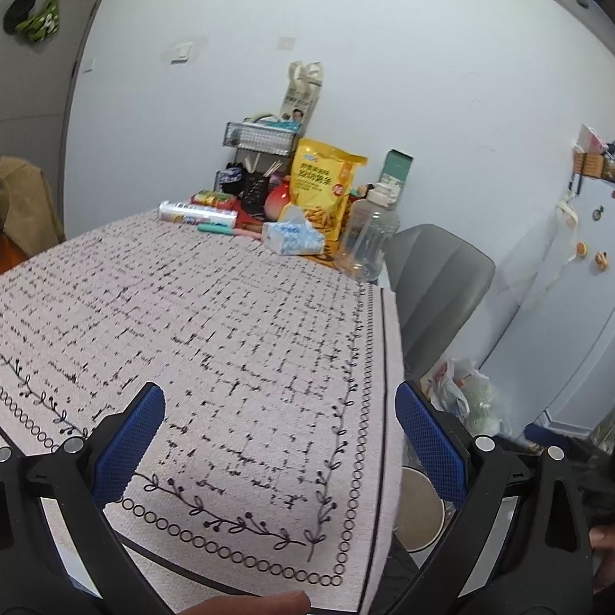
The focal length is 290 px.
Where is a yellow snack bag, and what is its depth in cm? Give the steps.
Position in the image: (321, 169)
Edge pixels: (290, 179), (347, 199)
Span in pixels = √((347 - 290)² + (199 - 179)²) = 60 px
Actual span ≈ 17.2 cm
Distance from the camera = focal length · actual span / span in pixels = 290 · 17.2 / 60 = 83.1 cm
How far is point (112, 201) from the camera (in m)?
1.350
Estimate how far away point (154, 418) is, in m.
0.103
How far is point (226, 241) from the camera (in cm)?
65.1
